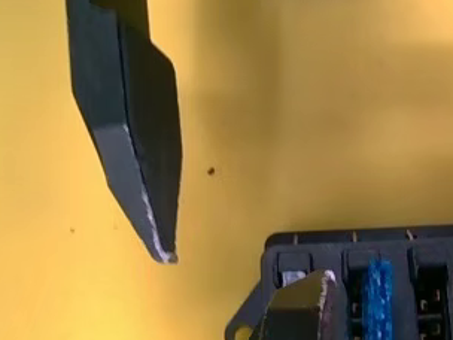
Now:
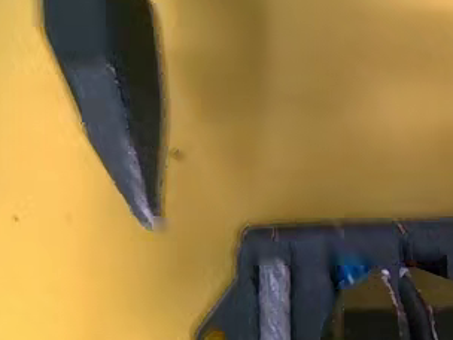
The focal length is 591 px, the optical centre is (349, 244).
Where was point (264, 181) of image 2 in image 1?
[290, 193]
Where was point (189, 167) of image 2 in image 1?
[219, 182]
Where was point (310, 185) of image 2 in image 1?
[331, 197]
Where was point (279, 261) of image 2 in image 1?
[299, 265]
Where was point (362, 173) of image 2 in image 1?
[379, 185]
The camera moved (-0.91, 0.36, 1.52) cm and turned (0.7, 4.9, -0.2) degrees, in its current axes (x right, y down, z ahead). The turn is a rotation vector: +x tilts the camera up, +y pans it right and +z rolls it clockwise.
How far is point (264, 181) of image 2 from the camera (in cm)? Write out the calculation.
Same point in image 1: (290, 193)
Lens distortion: small
With the camera's turn undone = (290, 193) rotated by (-0.7, -4.9, 0.2) degrees = (239, 199)
Disparity in x = 239 − 264 = -25 px
Pixels from centre = 239 − 349 = -110 px
Depth = (focal length × move right − pixels from centre × move ahead) / disparity = (591 × (-0.91) − (-110) × 1.52) / (-25) = (-537.81 − (-167.2)) / (-25) = -370.61 / (-25) = 14.8 cm
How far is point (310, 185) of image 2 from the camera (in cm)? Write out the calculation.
Same point in image 1: (331, 197)
Lens distortion: small
With the camera's turn undone = (331, 197) rotated by (-0.7, -4.9, 0.2) degrees = (280, 204)
Disparity in x = 280 − 310 = -30 px
Pixels from centre = 280 − 349 = -69 px
Depth = (focal length × move right − pixels from centre × move ahead) / disparity = (591 × (-0.91) − (-69) × 1.52) / (-30) = (-537.81 − (-104.88)) / (-30) = -432.93 / (-30) = 14.4 cm
